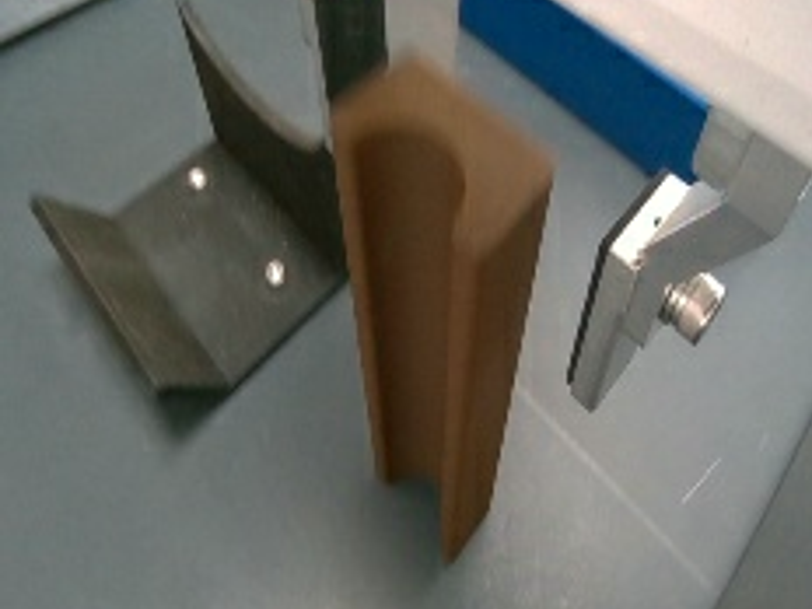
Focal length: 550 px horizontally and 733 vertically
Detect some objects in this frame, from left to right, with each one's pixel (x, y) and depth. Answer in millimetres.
black metal bracket: [211, 267], 291 mm
brown grooved block: [442, 197], 135 mm

